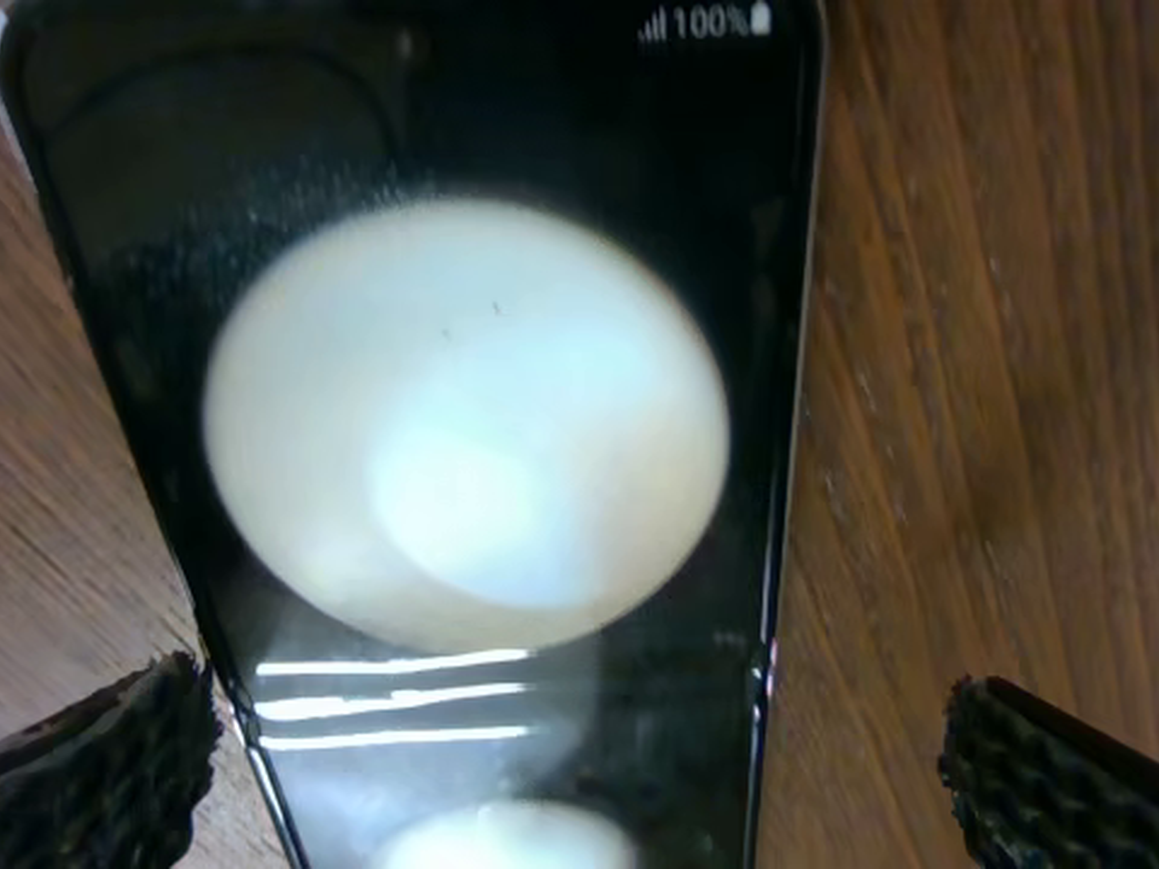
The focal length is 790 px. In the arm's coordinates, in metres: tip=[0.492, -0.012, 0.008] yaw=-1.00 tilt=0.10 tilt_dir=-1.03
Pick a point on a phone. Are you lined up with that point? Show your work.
Phone: at (233, 121)
Where the gripper would land: (582, 659)
Offset right in the picture ≈ -0.032 m
Offset up in the picture ≈ 0.066 m
Picture right, in the arm's axes = (cos(yaw), sin(yaw)) = (cos(-1.00), sin(-1.00)) = (0.540, -0.841)
Picture up, in the arm's axes = (-sin(yaw), cos(yaw)) = (0.841, 0.540)
Move = offset right × picture right + offset up × picture up = -0.032 × (0.540, -0.841) + 0.066 × (0.841, 0.540) = (0.038, 0.063) m
New position = tip + move = (0.492, -0.012) + (0.038, 0.063) = (0.530, 0.051) m
Length of the move = √(0.038² + 0.063²) = 0.074 m
Lined up (within 0.02 m)? 0.074 ≥ 0.02, so no
